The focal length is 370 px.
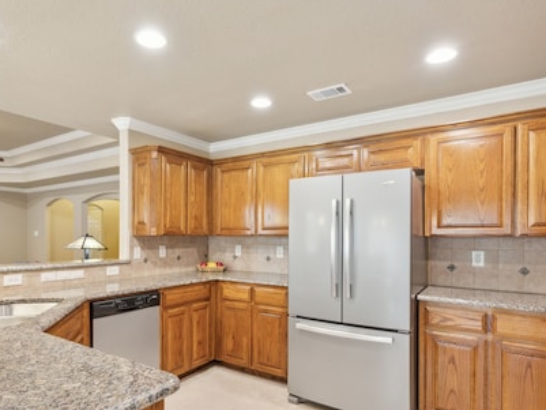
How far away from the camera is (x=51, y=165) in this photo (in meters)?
6.22

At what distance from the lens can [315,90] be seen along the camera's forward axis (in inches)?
117

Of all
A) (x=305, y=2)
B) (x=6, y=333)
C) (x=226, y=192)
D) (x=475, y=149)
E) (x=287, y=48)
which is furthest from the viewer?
(x=226, y=192)

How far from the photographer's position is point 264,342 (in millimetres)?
3278

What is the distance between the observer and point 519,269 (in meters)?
2.90

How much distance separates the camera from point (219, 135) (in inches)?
164

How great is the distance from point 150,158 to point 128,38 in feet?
5.00

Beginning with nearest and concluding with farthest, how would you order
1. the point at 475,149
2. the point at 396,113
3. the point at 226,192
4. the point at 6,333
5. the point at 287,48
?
the point at 6,333
the point at 287,48
the point at 475,149
the point at 396,113
the point at 226,192

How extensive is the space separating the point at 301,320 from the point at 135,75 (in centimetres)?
221

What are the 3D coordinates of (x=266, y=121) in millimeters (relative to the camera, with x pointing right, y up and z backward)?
(-86, 800, -3725)

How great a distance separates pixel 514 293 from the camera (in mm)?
2831

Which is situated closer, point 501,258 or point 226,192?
point 501,258

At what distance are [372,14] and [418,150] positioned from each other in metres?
1.33

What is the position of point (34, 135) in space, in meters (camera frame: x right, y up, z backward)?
(-3.35, 0.96, -5.02)

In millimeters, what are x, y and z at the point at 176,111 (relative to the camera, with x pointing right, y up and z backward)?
(-885, 832, -3349)

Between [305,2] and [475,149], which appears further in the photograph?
[475,149]

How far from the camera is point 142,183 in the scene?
11.7 ft

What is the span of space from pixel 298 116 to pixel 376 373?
2315 mm

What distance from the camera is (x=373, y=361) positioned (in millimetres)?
2569

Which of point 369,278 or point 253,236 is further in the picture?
point 253,236

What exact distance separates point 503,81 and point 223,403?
3184 millimetres

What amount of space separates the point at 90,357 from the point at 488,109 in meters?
3.22

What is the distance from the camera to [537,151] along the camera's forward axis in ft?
8.73
